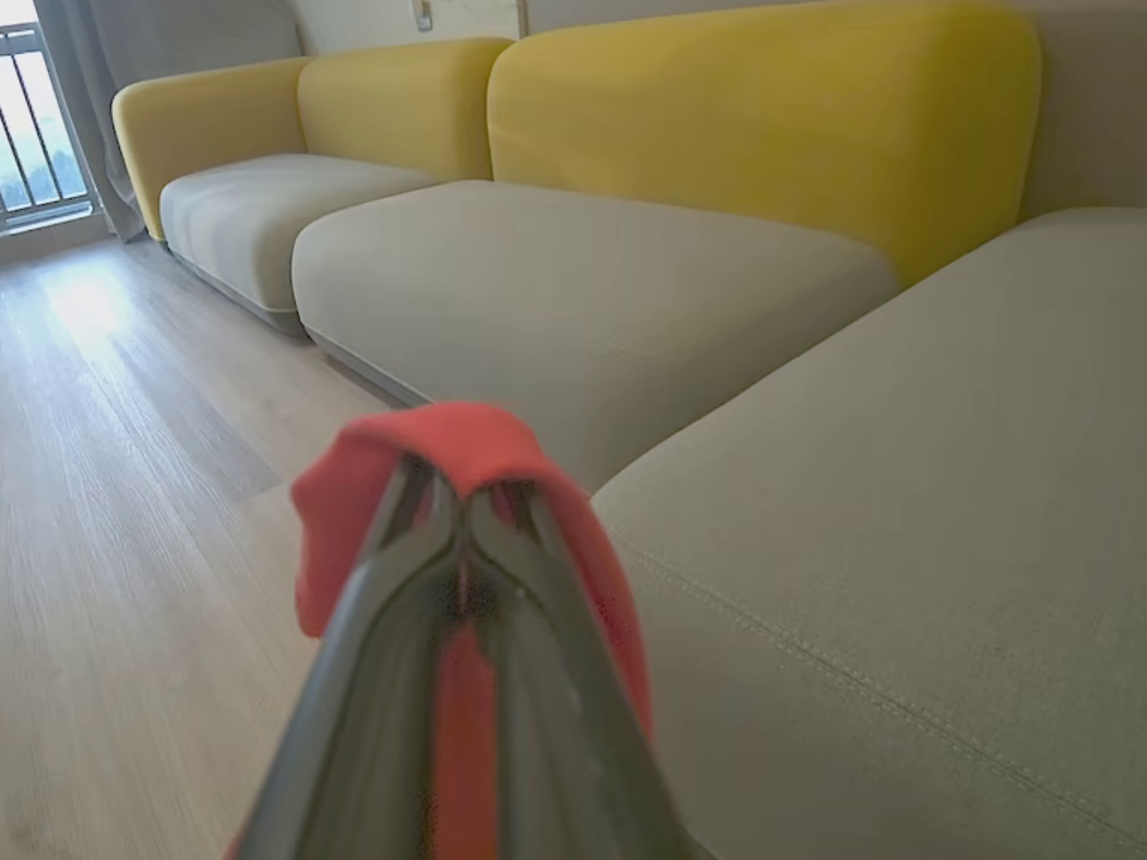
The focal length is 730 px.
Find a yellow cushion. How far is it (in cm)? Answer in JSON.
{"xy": [829, 116], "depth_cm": 116.4}
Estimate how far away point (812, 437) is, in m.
0.628
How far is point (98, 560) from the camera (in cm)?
121.9
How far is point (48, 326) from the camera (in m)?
2.414
